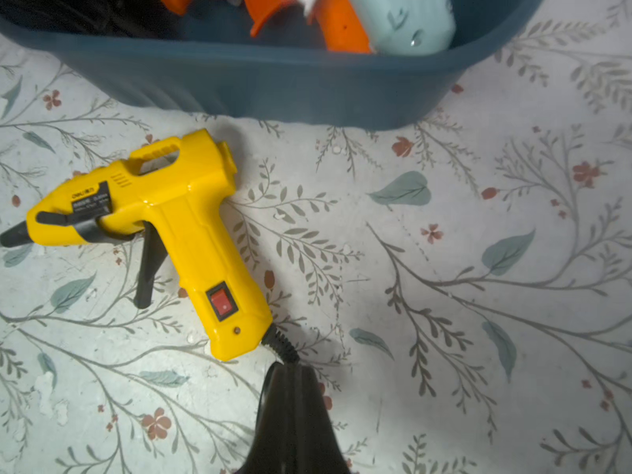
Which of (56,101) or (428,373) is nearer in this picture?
(428,373)

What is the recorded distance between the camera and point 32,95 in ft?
0.558

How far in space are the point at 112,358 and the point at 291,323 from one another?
0.107m

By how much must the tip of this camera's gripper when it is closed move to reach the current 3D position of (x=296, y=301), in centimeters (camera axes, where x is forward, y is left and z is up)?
(5.3, 0.3, 1.5)

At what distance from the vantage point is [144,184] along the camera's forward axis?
0.128 metres

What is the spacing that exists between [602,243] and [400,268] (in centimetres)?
10.4

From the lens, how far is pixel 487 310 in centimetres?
14.8

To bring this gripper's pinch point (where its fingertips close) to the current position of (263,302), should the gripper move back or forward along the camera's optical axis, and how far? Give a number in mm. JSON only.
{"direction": "forward", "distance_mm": 38}

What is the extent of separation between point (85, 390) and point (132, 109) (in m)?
0.165

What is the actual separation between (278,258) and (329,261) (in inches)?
1.15

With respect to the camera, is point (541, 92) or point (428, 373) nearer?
point (428, 373)

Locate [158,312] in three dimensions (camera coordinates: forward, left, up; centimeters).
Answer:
(14.9, 9.3, -4.1)

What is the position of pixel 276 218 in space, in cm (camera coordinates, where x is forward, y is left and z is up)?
(15.5, 2.4, 1.0)

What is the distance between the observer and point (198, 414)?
14.1 cm

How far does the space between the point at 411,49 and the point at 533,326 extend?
146 mm

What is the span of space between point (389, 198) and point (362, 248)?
0.031m

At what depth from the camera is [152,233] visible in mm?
131

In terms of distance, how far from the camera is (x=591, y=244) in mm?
152

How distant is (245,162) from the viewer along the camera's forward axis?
0.160 meters

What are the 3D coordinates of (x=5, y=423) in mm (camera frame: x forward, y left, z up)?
(141, 181, -102)

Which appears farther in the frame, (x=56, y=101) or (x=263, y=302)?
(x=56, y=101)

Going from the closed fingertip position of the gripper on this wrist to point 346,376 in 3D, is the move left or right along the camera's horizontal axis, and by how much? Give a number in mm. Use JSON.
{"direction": "right", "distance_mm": 23}

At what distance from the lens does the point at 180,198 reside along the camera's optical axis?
0.130 metres

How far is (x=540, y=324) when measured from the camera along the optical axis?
147mm

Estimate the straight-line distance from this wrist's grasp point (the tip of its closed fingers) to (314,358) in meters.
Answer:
0.050
